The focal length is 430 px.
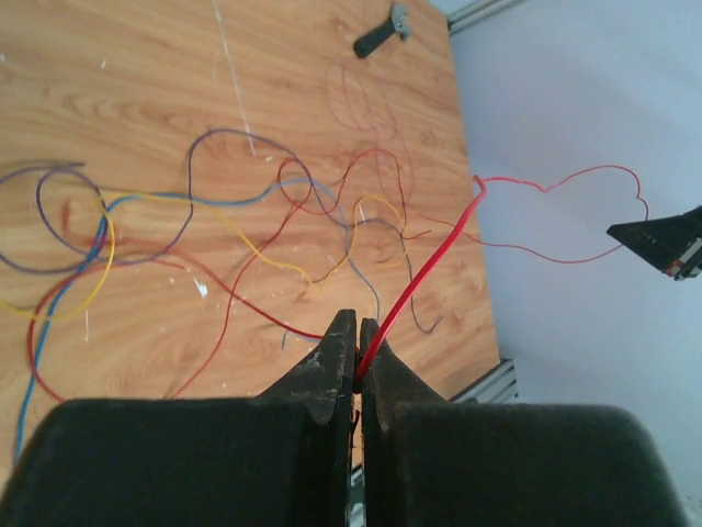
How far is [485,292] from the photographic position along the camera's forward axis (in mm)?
843

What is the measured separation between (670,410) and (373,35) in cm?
79.8

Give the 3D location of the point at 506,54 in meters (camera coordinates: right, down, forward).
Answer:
(0.304, -0.436, 0.870)

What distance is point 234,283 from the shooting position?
0.397 metres

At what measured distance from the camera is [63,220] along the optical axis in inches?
11.60

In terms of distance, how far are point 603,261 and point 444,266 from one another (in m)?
0.316

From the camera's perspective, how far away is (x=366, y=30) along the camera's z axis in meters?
0.627

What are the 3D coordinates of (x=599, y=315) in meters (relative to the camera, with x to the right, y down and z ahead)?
(0.454, 0.091, 0.798)

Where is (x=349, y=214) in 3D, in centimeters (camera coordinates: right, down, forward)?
(-1.1, -6.6, 54.2)

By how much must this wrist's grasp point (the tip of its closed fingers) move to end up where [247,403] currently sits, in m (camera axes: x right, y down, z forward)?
(-0.008, -0.007, -0.115)

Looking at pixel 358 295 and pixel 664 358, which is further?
pixel 664 358

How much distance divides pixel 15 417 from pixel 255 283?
20.5 centimetres

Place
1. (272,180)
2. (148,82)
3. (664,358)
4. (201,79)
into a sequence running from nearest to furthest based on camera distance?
(148,82) → (201,79) → (272,180) → (664,358)

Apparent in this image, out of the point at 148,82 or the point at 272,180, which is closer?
the point at 148,82

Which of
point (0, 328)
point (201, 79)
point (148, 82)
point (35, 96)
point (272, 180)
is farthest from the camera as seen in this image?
point (272, 180)

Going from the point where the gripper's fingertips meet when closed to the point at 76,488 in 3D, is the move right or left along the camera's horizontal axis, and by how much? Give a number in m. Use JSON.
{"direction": "left", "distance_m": 0.019}

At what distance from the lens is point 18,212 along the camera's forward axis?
0.903 ft

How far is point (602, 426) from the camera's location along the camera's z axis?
0.033 meters

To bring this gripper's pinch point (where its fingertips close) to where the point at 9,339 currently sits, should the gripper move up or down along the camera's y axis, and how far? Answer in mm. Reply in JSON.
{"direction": "down", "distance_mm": 27}

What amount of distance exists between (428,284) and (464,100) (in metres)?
0.484

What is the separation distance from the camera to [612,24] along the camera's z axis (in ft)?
2.477

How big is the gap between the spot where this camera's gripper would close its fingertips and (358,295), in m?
0.387

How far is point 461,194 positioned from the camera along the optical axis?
814mm

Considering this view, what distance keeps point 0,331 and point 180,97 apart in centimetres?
23.1

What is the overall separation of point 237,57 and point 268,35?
0.061 meters

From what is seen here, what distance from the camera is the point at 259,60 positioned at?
45.5 centimetres

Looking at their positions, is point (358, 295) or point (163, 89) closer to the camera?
point (163, 89)
